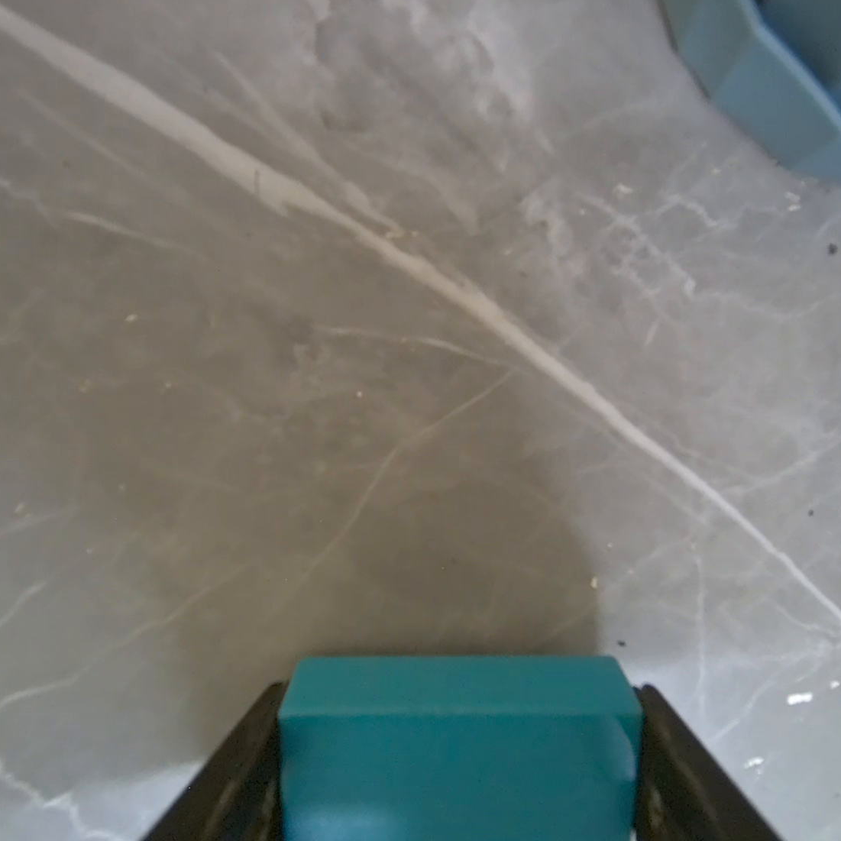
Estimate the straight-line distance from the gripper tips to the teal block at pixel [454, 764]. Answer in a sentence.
Distance from the claw tips to the teal block at pixel [454, 764] is estimated at 0.013 m.

